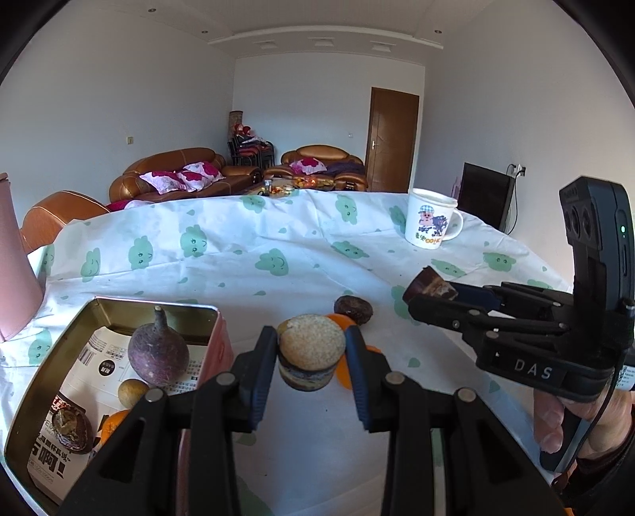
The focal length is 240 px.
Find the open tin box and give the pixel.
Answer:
(27, 393)

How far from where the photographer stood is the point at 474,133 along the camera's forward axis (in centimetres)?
192.0

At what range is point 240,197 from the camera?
1.319 feet

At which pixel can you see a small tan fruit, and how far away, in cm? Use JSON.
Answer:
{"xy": [132, 393], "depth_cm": 12.1}

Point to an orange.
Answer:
(112,424)

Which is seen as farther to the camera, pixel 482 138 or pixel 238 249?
pixel 482 138

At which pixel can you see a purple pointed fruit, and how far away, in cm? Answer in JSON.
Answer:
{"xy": [158, 351], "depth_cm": 13.6}

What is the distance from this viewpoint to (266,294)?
271 mm

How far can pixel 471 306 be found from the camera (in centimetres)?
12.0

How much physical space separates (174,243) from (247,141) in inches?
160.42

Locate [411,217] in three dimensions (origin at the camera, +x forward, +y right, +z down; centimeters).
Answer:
(41.3, 18.7, -10.0)

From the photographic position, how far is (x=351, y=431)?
0.140 metres

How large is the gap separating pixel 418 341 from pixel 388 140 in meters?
4.460

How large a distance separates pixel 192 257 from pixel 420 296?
30.6 centimetres

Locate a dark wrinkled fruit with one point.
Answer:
(71, 431)

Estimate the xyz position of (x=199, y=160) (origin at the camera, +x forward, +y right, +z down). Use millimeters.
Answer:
(2856, -1546, -1544)

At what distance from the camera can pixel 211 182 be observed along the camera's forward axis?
264.4cm

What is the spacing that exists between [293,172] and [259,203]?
126.11 inches

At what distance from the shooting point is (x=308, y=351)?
11.2 centimetres

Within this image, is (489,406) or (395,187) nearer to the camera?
(489,406)

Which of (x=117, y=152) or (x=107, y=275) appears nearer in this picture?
(x=107, y=275)

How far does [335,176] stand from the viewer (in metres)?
3.353
